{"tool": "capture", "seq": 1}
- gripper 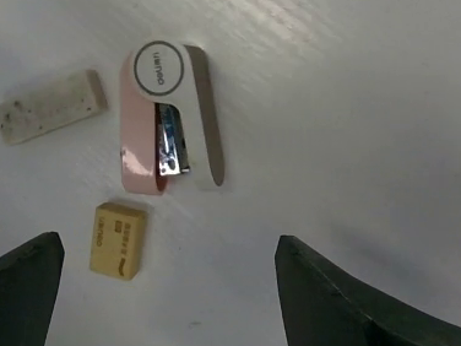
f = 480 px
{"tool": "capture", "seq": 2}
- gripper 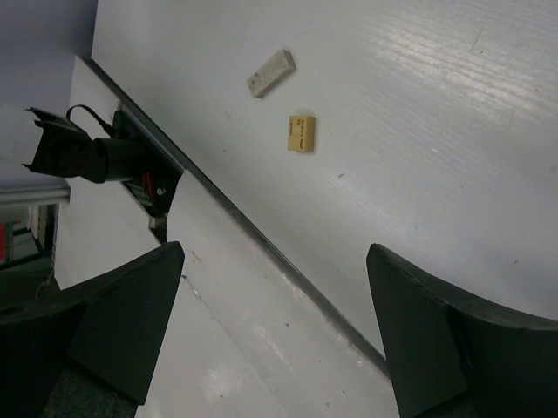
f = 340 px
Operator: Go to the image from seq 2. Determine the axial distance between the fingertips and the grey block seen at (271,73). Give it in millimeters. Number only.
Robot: 229
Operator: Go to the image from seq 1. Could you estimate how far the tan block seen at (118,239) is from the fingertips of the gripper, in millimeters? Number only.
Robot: 80
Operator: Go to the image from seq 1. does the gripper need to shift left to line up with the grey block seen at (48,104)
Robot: Yes
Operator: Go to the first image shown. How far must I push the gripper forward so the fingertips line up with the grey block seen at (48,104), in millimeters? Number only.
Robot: 88
